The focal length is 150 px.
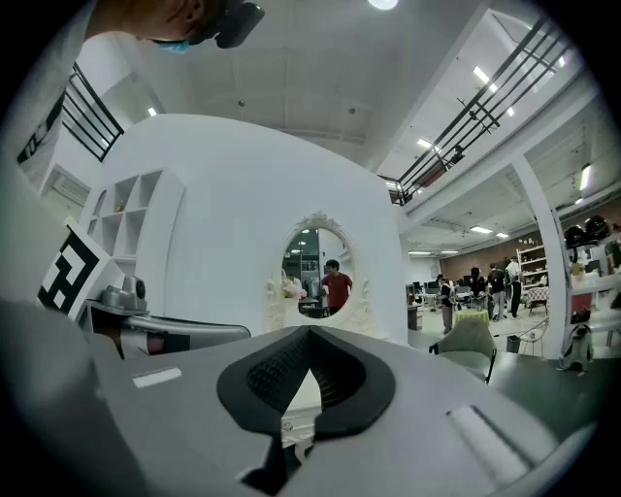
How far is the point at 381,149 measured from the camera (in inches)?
144.78

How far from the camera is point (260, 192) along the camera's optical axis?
0.961 meters

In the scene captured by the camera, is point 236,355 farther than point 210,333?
No

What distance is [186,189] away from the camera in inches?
35.46

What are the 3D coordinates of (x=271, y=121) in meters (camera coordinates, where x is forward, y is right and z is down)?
(3.324, -1.151, -3.717)

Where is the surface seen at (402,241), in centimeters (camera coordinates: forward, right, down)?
(419.3, 285.9, -32.2)

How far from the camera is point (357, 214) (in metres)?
1.026

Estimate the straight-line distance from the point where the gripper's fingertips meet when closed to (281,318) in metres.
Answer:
0.758

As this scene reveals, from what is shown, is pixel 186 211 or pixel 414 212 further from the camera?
pixel 414 212

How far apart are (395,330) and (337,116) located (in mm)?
5117

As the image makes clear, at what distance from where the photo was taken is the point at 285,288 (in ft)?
2.332

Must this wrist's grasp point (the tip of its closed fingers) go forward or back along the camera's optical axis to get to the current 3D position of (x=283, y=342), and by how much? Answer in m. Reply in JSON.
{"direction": "back", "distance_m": 0.026}

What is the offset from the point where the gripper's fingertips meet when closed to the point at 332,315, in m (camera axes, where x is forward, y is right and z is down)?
(0.710, 0.130, 0.326)

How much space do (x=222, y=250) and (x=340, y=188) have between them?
93.7cm

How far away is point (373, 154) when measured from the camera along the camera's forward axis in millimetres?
4051

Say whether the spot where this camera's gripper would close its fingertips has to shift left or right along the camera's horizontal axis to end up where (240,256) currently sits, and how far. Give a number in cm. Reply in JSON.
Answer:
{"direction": "left", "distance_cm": 43.5}

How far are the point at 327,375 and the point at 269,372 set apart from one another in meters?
0.041

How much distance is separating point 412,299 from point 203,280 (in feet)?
16.009

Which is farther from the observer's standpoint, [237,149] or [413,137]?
[413,137]

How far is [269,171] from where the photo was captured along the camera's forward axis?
1008mm

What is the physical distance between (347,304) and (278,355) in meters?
0.854

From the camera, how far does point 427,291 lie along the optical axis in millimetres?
4272

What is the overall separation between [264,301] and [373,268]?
0.728 m

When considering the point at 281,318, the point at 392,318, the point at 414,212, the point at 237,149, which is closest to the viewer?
the point at 281,318

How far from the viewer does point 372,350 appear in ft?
0.213

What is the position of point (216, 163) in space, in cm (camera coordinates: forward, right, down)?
(97.6, -77.5, -72.1)

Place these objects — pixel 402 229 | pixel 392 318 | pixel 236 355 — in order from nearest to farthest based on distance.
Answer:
pixel 236 355
pixel 392 318
pixel 402 229
